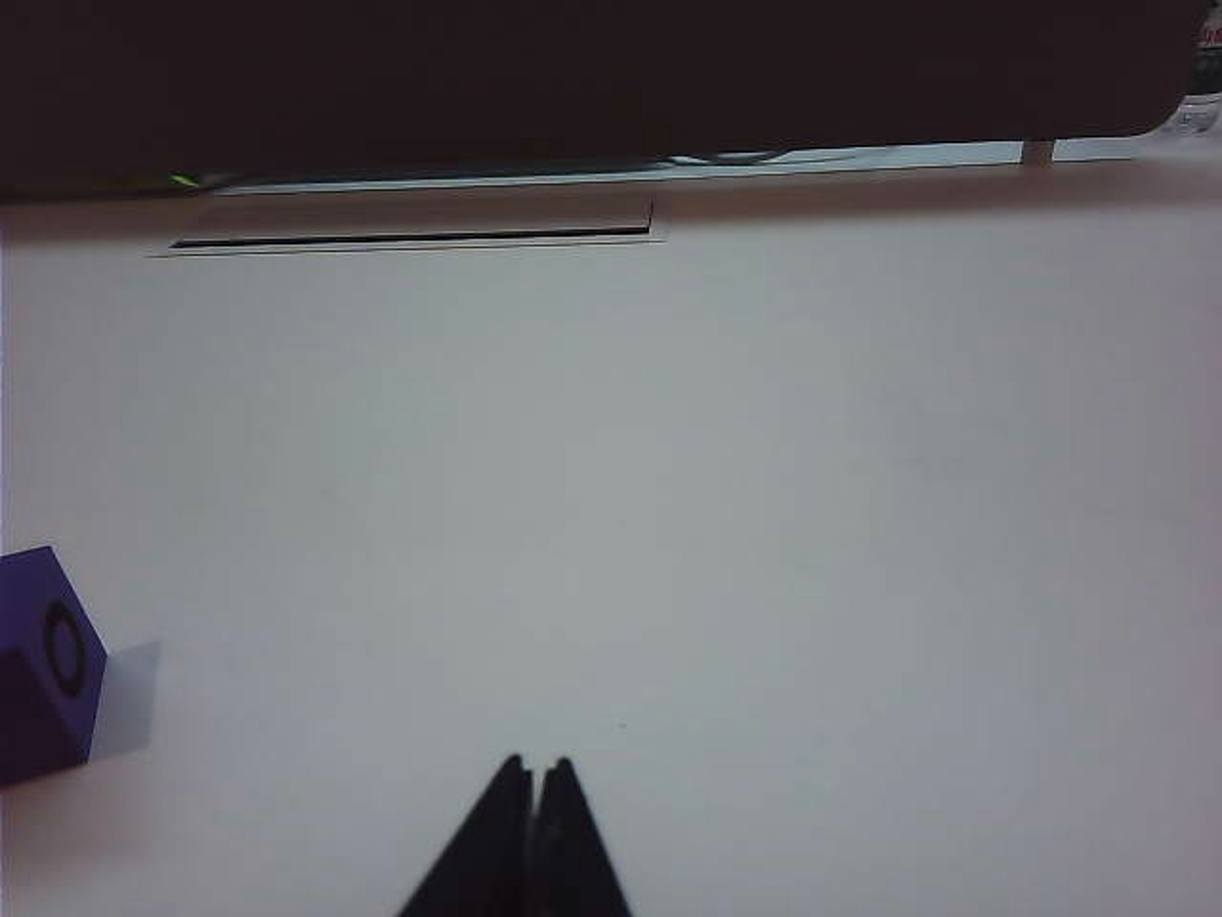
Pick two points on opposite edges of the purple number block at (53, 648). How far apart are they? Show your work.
Real span ≈ 7.0 cm
Opposite edges: (53, 549), (53, 772)
Span in the image = 772 - 549 = 223 px
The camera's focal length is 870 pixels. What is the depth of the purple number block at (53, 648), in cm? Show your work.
Depth = focal length · real span / span in the image = 870 · 7.0 / 223 = 27.3 cm
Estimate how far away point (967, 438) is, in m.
0.395
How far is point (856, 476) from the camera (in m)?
0.375
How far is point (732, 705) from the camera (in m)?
0.277
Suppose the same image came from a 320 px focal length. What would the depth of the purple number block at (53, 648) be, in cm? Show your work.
Depth = focal length · real span / span in the image = 320 · 7.0 / 223 = 10.0 cm
